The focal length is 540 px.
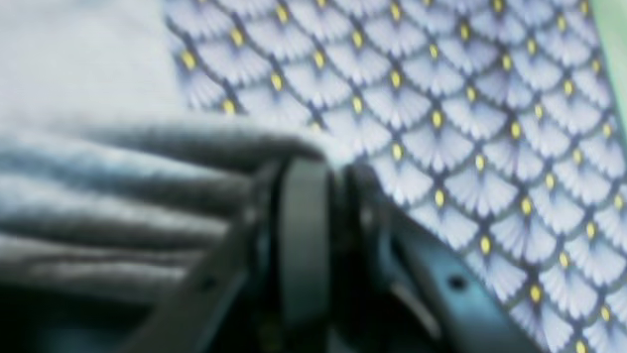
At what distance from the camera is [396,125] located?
25.8 cm

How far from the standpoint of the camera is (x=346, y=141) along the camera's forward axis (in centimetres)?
24.7

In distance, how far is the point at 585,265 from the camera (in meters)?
0.240

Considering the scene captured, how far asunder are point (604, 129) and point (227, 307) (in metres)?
0.266

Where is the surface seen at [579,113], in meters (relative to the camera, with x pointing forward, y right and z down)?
(0.284, 0.139, -0.032)

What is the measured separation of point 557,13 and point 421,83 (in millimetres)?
104

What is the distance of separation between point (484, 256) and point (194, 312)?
0.181 m

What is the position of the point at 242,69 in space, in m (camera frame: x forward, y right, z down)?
(0.251, -0.031, -0.046)

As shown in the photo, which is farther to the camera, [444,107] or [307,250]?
[444,107]

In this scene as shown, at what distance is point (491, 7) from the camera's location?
305 mm

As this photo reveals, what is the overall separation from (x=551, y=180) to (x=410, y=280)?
0.657ft

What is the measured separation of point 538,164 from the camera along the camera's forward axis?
26.2 centimetres

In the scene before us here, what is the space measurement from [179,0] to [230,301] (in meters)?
0.210

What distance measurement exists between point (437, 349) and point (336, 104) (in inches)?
7.55

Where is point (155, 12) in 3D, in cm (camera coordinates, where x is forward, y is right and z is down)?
(24.7, -6.7, -6.9)

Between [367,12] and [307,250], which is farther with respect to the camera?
[367,12]

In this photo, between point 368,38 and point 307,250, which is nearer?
point 307,250

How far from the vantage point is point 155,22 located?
243mm

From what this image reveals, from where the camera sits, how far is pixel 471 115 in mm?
269

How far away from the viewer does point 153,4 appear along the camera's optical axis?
25.0cm

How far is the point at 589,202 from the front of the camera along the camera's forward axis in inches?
10.15
